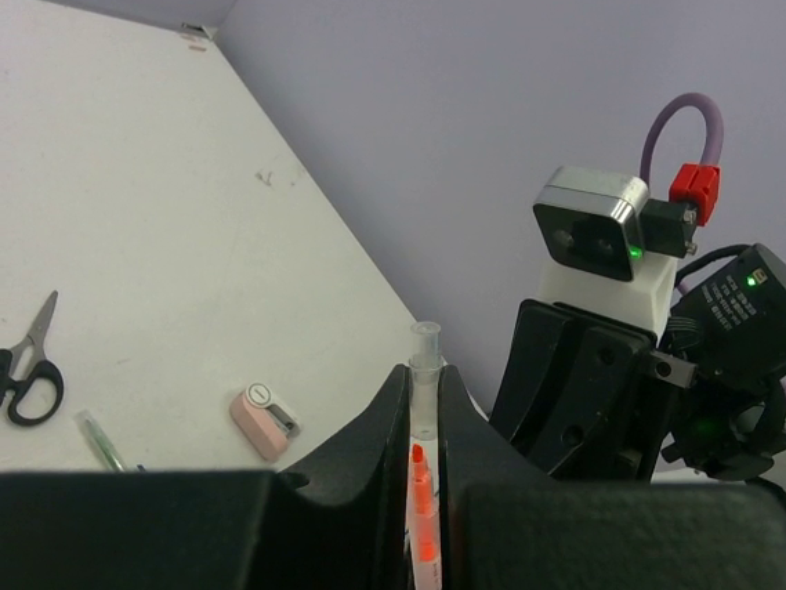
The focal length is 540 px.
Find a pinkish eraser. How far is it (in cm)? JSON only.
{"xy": [256, 423], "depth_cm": 46.5}
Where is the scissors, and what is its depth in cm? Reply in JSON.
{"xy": [42, 369], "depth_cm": 38.0}
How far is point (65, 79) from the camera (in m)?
0.55
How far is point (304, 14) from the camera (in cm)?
77.4
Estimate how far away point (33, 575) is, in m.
0.03
